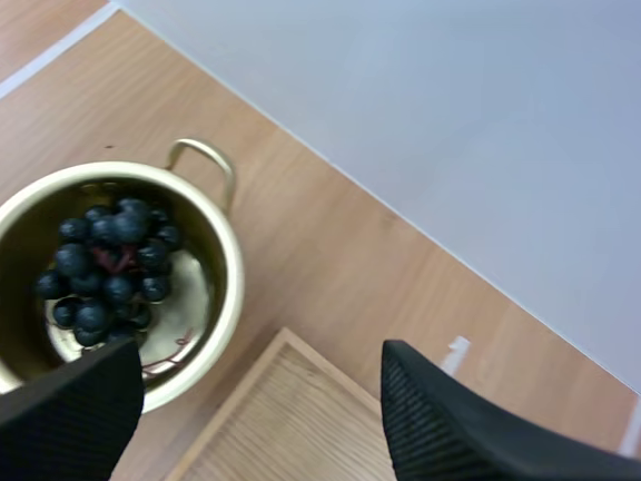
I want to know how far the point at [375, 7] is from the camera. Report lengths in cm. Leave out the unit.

24.5

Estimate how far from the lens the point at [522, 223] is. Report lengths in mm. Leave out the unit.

310

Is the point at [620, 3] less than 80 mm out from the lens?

nope

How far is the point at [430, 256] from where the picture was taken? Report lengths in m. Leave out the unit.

0.391

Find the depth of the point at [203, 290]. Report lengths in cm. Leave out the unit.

33.7

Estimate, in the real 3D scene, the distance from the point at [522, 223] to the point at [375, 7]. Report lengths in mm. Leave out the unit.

177

